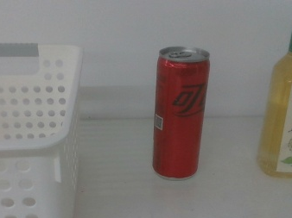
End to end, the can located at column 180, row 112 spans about 14.9 cm.
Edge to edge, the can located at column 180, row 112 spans 5.2 cm.
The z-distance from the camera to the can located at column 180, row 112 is 41.4 cm.
